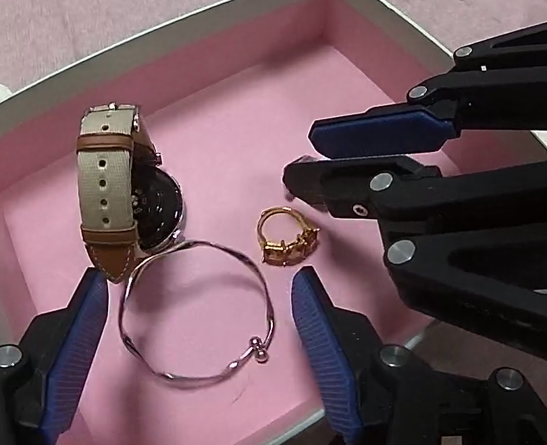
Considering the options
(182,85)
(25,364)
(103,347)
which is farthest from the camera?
(182,85)

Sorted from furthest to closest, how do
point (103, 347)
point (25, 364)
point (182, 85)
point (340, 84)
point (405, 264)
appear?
point (340, 84)
point (182, 85)
point (103, 347)
point (405, 264)
point (25, 364)

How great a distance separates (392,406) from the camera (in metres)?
0.073

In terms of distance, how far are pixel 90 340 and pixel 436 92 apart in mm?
131

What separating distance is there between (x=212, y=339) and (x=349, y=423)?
83mm

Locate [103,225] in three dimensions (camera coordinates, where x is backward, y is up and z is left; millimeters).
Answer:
(-115, -2, 49)

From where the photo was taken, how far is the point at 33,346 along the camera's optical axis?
79 mm

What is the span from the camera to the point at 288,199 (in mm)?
175

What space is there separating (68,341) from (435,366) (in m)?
0.130

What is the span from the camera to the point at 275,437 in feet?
0.306

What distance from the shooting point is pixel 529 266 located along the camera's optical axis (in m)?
0.077

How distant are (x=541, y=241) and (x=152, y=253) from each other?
13.1 cm

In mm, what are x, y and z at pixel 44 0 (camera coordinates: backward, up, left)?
(-218, 148, 150)

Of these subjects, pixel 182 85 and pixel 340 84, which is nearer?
pixel 182 85

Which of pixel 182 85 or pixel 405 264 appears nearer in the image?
pixel 405 264

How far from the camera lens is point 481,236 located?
87 mm

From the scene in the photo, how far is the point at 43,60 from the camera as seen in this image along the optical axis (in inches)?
7.71

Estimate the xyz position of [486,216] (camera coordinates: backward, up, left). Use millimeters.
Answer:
(-92, 0, -52)

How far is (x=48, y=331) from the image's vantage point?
8.4 centimetres

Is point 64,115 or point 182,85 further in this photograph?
point 182,85

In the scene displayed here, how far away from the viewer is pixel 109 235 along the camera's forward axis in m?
0.116

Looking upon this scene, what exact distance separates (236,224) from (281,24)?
0.105 m

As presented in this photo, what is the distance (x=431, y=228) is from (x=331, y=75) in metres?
0.133
